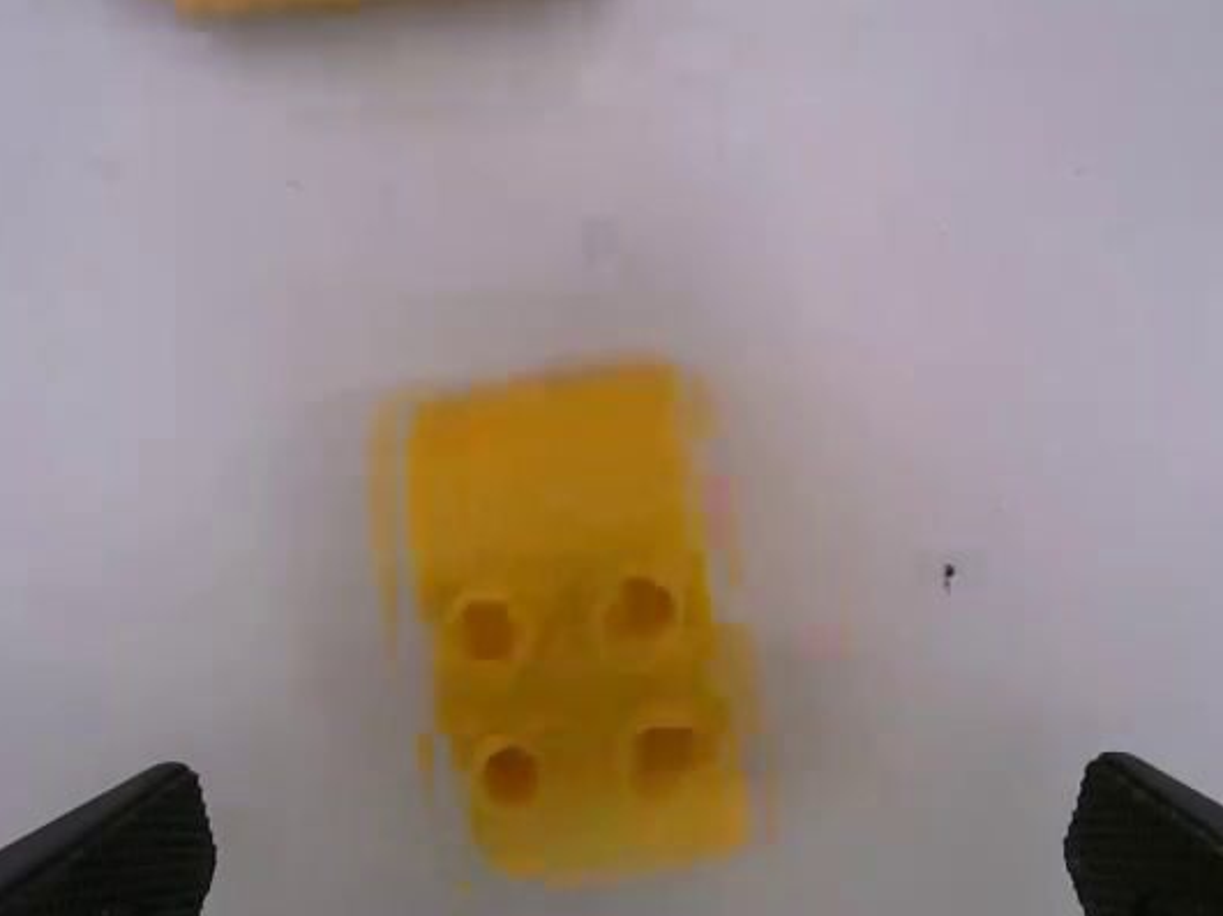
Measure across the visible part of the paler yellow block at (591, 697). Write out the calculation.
Real size ~ 6.4 cm
Endpoints: (533, 376), (623, 873)
Apparent size = sqrt((623 - 533)**2 + (873 - 376)**2) = 505 px
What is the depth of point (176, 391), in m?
0.112
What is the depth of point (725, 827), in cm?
11.3
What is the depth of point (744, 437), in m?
0.114
